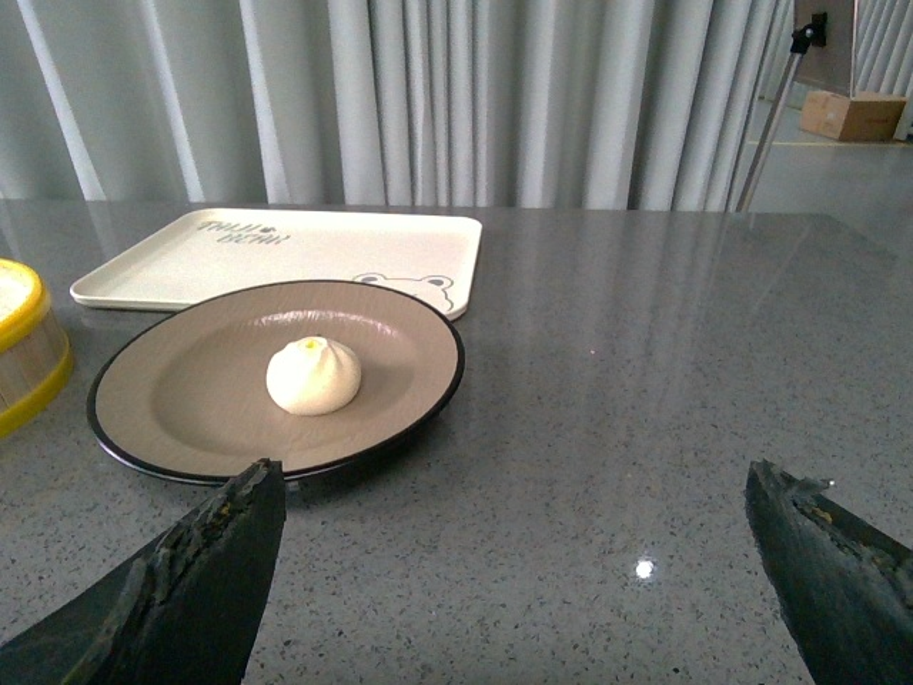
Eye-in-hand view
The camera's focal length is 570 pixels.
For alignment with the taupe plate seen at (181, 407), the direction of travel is left.
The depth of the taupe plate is 346 mm.
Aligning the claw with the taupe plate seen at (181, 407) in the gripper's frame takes 177 mm left and 134 mm down.
